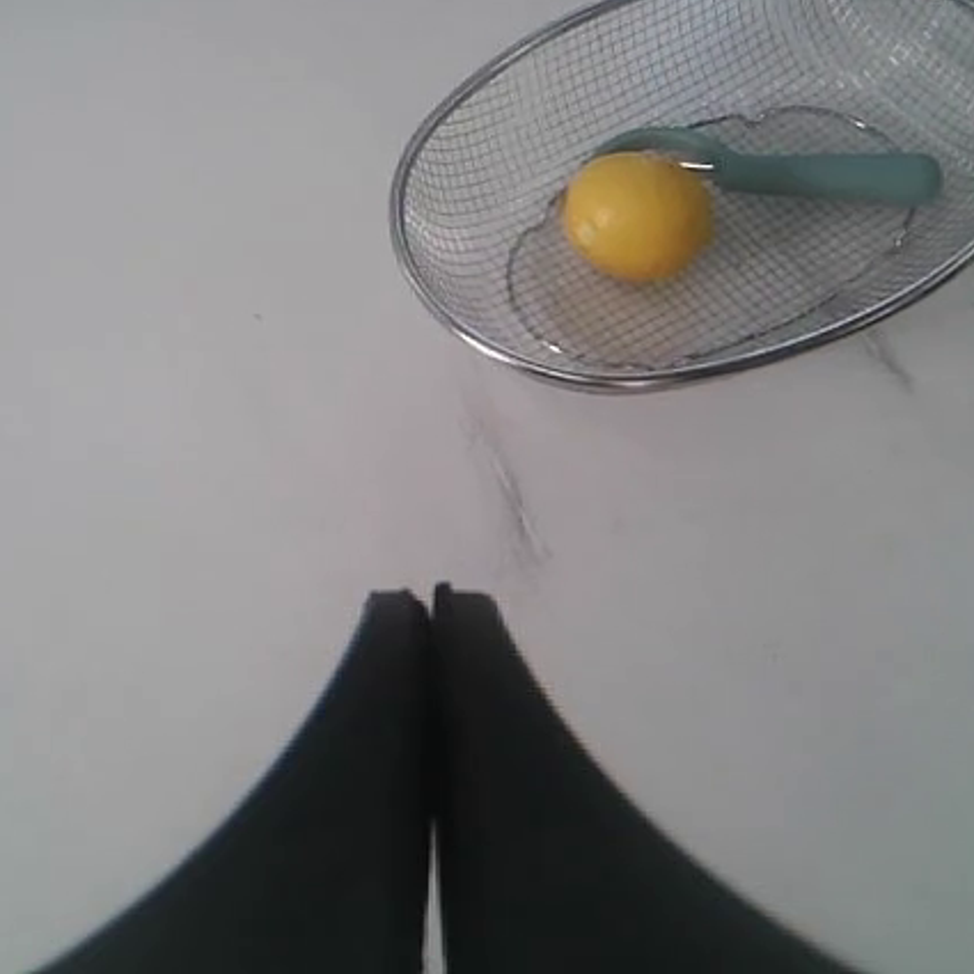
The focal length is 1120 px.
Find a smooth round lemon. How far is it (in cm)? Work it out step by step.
Position in the image: (638, 211)
Edges: (587, 164), (686, 263)
Apparent size = sqrt((686 - 587)**2 + (263 - 164)**2) = 140 px
Actual size ~ 6.2 cm
Distance from the camera = focal length * actual size / apparent size = 1120 * 6.2 / 140 = 49.6 cm
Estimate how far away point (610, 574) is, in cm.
44.7
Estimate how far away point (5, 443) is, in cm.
51.2
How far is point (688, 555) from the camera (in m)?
0.45
